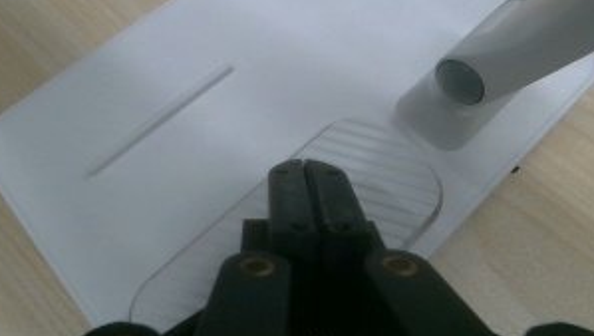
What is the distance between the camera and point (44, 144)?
The depth is 5.4 in.
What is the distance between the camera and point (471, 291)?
The depth is 5.2 in.
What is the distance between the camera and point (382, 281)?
The depth is 2.7 in.
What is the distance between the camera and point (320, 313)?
The depth is 3.2 in.
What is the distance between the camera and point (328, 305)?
The depth is 3.2 in.
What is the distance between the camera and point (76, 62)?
The depth is 5.9 in.
